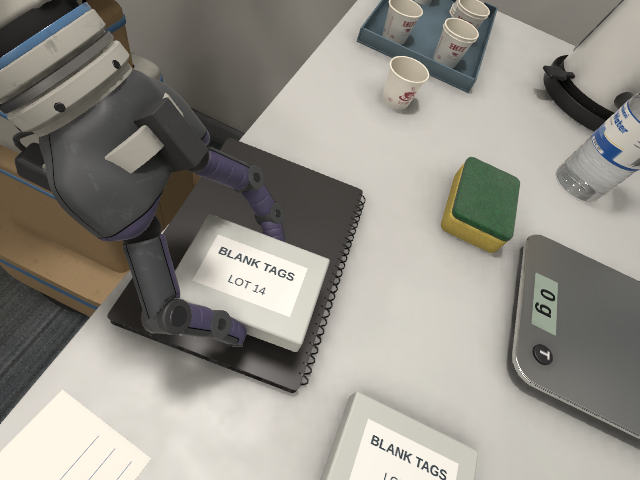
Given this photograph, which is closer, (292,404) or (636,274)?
(292,404)

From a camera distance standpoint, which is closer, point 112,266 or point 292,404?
point 292,404

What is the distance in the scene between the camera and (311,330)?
309 millimetres

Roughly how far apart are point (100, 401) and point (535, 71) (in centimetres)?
74.3

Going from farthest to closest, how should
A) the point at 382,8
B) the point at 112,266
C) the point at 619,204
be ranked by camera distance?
1. the point at 112,266
2. the point at 382,8
3. the point at 619,204

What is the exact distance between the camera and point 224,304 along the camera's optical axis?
25.8cm

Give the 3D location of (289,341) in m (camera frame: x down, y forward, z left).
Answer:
(0.067, 0.257, 0.020)

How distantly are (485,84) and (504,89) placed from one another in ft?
0.104

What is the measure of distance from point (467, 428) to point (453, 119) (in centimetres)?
38.3

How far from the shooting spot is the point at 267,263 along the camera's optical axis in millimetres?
280

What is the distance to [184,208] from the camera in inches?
13.47

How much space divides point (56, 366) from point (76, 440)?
52mm

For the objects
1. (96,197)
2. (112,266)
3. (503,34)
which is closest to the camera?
(96,197)

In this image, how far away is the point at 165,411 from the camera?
0.878 feet

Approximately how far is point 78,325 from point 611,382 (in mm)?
1184

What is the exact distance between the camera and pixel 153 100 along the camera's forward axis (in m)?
0.188

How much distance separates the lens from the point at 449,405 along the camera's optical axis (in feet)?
1.031

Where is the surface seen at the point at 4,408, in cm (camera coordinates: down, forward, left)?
(40.7, 94.0, 76.2)

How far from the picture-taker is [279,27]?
43.12 inches

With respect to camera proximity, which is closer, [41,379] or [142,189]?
[142,189]

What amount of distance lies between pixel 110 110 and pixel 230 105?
1.308 metres

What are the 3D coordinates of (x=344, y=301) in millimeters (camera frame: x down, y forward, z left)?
(54, 343, -22)

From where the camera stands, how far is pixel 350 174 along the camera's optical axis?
0.426 metres
